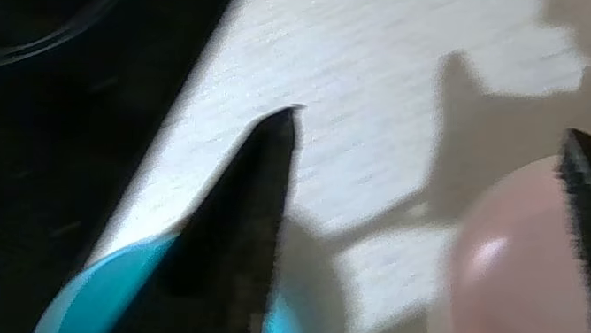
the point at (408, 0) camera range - 292 mm
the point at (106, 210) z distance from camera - 308 mm
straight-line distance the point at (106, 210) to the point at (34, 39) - 105 mm
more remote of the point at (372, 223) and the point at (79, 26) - The point at (79, 26)
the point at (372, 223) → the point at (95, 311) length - 129 mm
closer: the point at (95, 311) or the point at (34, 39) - The point at (95, 311)
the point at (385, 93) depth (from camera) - 289 mm
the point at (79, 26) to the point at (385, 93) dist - 168 mm
